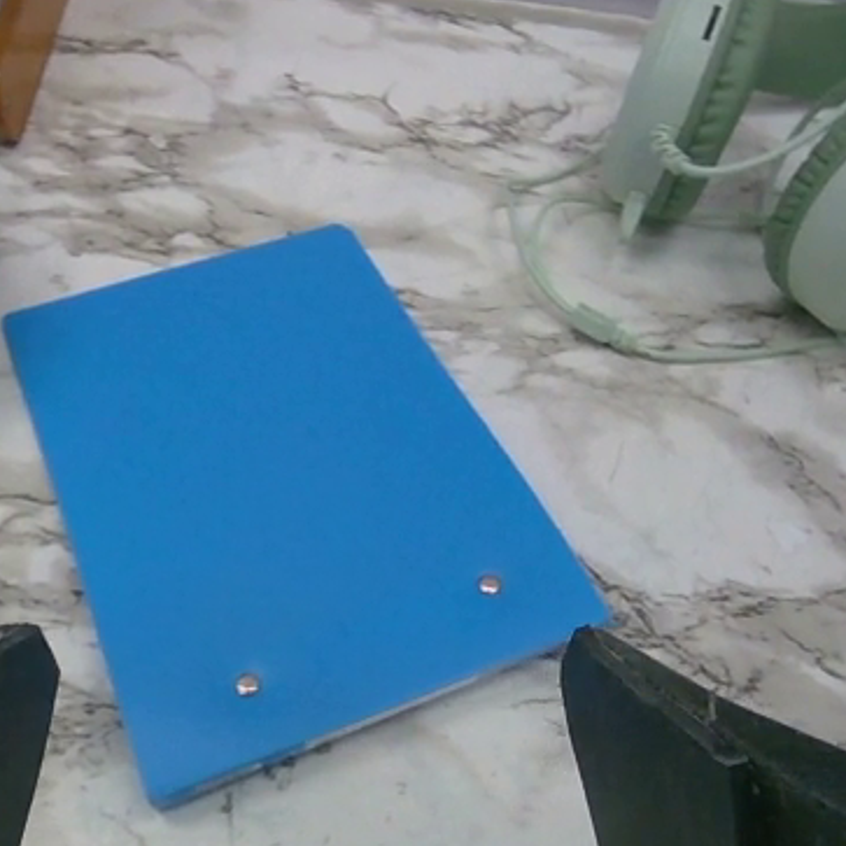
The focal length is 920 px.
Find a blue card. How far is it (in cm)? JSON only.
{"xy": [311, 539], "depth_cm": 32.3}
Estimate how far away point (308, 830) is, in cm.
28.9
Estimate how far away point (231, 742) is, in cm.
28.2
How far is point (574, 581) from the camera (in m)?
0.310
